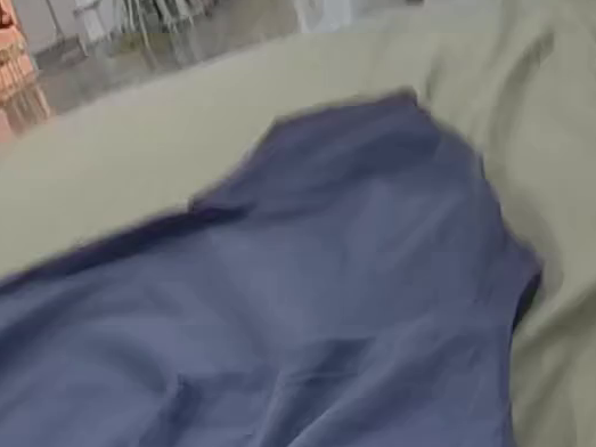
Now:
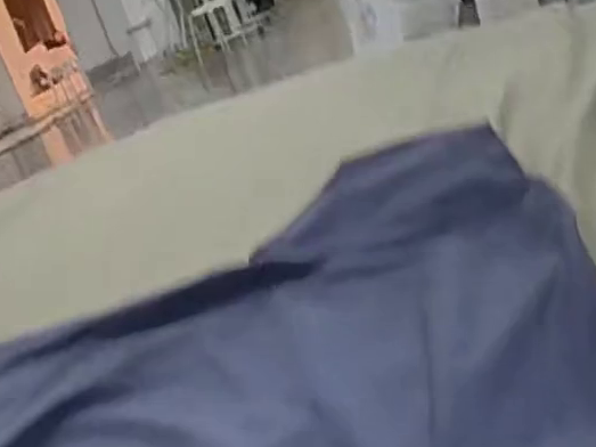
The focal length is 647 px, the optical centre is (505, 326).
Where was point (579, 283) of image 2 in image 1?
[479, 213]
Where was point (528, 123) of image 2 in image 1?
[451, 89]
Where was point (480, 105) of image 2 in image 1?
[409, 74]
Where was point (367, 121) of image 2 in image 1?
[303, 89]
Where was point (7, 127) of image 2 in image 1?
out of view
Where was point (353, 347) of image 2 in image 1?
[277, 276]
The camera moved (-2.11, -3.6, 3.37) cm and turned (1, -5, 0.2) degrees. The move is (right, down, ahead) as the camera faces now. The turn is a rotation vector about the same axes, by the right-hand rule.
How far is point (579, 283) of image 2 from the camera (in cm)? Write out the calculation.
Same point in image 1: (479, 213)
Lens distortion: small
Without the rotation = (479, 213) rotated by (-1, 5, -0.2) degrees = (535, 225)
Parallax in y = 225 − 283 = -58 px
Pixels from centre = 225 − 326 = -101 px
Depth = (focal length × move down − pixels from centre × move ahead) / parallax = (647 × (-3.6) − (-101) × 3.37) / (-58) = (-2329.2 − (-340.37)) / (-58) = -1988.83 / (-58) = 34.3 cm
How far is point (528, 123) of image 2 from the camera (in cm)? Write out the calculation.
Same point in image 1: (451, 89)
Lens distortion: too large to triangulate
Depth by eye ≈ 58.5 cm
